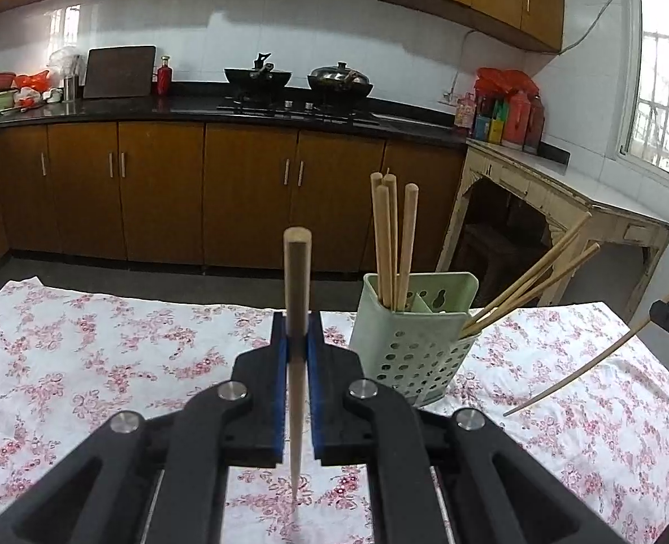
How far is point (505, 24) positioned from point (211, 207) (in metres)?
1.838

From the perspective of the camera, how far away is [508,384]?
422mm

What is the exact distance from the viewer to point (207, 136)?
123.6 centimetres

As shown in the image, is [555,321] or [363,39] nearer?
[555,321]

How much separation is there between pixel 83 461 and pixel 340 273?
5.598 feet

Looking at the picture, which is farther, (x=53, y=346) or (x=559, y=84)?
(x=559, y=84)

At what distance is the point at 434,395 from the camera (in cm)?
38.1

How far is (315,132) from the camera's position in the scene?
4.344ft

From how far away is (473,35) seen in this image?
1687 mm

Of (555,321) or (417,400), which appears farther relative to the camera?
(555,321)

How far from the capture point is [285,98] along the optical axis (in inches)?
59.83

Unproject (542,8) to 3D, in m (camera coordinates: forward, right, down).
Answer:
(1.306, 1.284, -1.461)

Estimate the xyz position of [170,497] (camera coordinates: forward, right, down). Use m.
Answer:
(0.044, -0.026, 0.039)

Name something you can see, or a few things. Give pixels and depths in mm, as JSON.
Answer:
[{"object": "upright wooden chopstick", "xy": [298, 276], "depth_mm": 96}, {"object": "pale green perforated utensil holder", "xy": [411, 338], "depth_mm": 302}]

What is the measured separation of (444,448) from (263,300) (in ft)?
4.844

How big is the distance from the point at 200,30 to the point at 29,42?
116.9 cm

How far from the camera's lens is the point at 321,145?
1356 mm

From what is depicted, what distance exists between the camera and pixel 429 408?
0.375 meters
